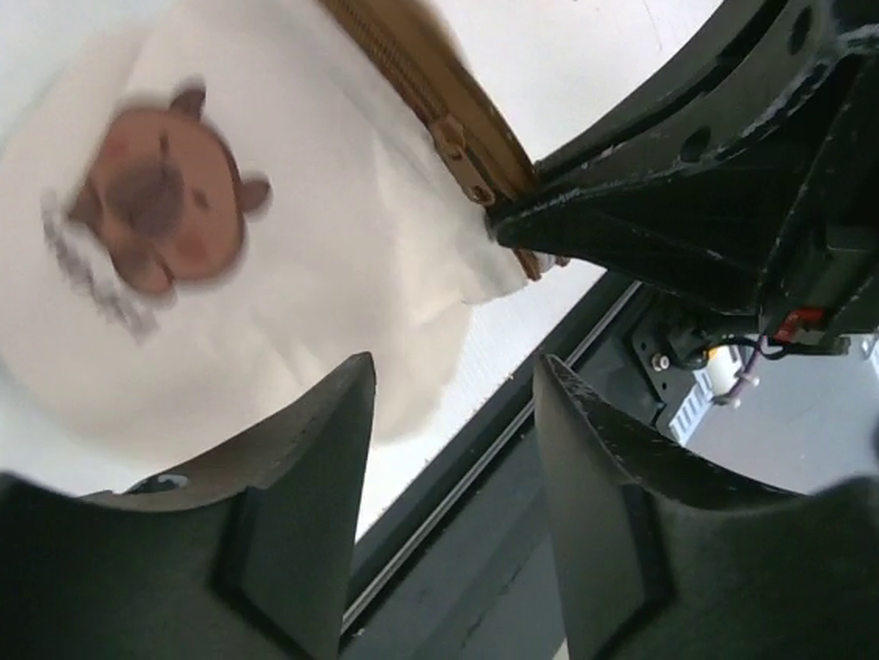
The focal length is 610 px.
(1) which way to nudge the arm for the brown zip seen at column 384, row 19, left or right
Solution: left
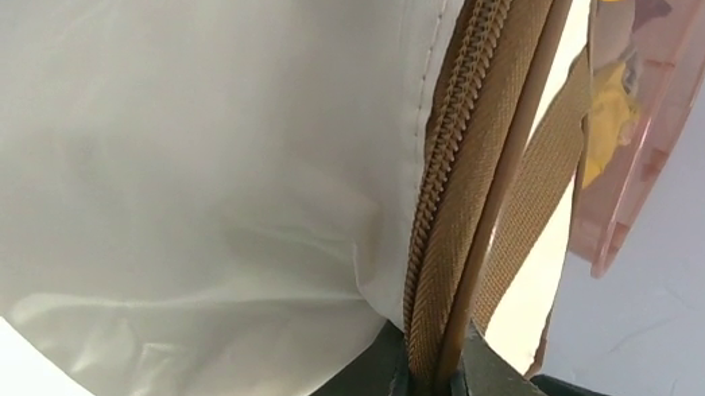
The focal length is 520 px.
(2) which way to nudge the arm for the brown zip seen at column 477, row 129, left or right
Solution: right
